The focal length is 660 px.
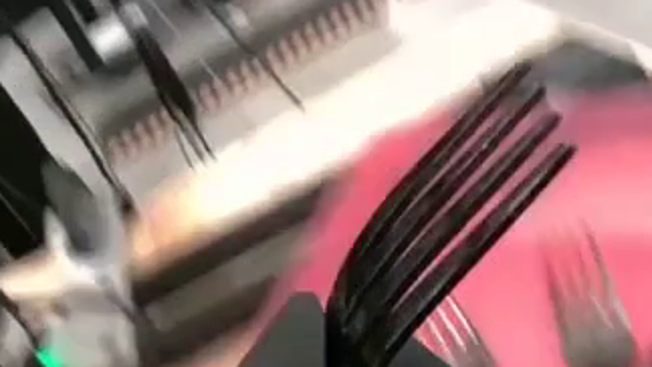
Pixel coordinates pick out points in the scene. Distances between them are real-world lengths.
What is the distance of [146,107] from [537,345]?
9.354 ft

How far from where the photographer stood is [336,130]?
1.486 feet

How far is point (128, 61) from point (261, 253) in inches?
127.80

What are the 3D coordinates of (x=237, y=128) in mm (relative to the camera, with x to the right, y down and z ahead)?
(-338, -207, 2453)

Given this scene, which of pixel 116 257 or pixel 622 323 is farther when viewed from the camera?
pixel 116 257

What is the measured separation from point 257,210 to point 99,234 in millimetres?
116

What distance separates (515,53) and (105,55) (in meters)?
3.21

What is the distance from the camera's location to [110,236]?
0.42 m

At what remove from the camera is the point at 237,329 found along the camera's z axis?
329mm

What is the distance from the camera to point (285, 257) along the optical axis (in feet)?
1.16

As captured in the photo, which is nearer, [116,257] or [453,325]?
[453,325]

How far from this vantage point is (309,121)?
478 mm

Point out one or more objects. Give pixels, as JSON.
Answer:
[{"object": "black fork", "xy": [449, 218]}]

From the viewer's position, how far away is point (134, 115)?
2928mm

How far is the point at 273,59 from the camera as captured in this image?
9.284ft

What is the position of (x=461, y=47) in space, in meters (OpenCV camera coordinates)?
(0.092, -0.094, 0.469)

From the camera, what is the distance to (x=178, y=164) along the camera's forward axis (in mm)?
2400

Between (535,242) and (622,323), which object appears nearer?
(622,323)
